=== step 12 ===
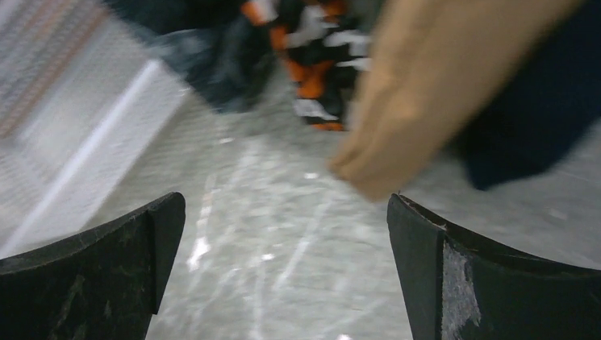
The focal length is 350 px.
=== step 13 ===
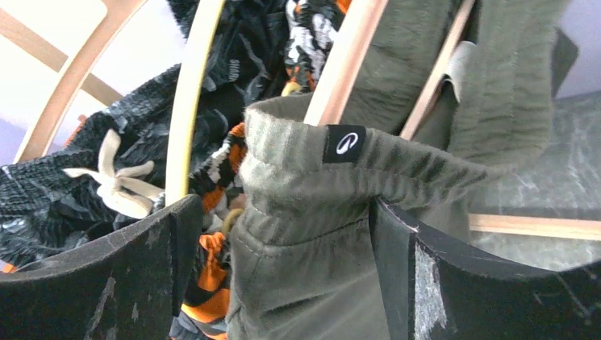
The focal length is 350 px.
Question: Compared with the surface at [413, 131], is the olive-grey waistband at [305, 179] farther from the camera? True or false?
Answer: false

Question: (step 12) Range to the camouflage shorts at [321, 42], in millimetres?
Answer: approx. 301 mm

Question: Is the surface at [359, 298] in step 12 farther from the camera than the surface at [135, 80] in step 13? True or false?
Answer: false

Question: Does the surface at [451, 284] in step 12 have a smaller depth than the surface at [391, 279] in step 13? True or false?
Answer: true

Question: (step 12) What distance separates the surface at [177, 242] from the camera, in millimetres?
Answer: approx. 144 mm

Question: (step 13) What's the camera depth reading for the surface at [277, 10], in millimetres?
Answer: approx. 348 mm

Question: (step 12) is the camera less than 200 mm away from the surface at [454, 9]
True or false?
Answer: true

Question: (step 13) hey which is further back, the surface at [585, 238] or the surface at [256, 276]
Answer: the surface at [585, 238]

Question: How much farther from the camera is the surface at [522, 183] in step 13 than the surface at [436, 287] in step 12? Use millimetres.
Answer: 447 mm

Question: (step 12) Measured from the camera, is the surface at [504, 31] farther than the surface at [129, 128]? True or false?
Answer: false

